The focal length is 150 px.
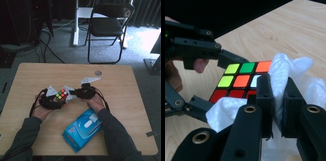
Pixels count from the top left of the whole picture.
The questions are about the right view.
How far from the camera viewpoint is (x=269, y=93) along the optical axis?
7.8cm

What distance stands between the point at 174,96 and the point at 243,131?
0.092 meters

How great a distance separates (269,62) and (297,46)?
0.193m

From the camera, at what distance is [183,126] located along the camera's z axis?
257mm

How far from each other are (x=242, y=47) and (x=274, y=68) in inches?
10.95

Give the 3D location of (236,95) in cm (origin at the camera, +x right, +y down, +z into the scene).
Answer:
(-0.8, 1.3, 12.9)

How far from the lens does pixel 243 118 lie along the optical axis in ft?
0.212

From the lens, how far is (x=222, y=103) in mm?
99

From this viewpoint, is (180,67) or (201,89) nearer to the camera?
(201,89)

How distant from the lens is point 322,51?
0.895ft

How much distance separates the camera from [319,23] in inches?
13.35

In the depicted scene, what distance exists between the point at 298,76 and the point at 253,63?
0.173 ft

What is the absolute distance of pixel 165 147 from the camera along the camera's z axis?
239 mm

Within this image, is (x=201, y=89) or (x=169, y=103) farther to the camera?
(x=201, y=89)

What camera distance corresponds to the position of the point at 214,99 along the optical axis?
0.452 ft

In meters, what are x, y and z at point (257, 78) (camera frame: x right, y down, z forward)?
(0.008, -0.001, 0.097)

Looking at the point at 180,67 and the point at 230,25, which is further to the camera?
the point at 230,25
